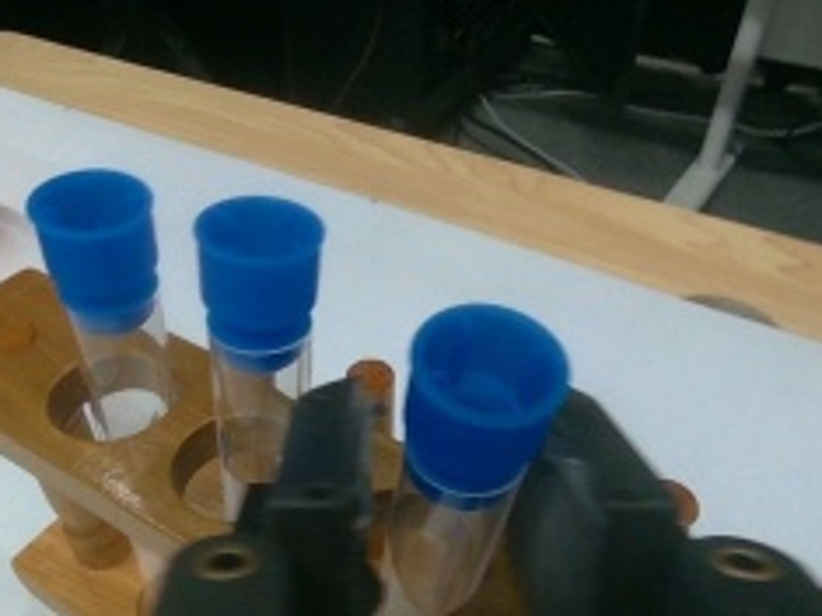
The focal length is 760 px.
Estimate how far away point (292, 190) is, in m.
0.346
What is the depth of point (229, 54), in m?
1.488
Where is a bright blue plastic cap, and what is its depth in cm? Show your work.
Pixel: (89, 208)
Endpoints: (77, 173), (135, 327)
Apparent span = sqrt((135 - 77)^2 + (327 - 173)^2) = 165 px
Actual span ≈ 2.2 cm
Depth = focal length * actual span / apparent span = 760 * 2.2 / 165 = 10.1 cm
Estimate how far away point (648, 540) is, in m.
0.069
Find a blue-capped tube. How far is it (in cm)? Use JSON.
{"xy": [257, 232], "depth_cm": 9.7}
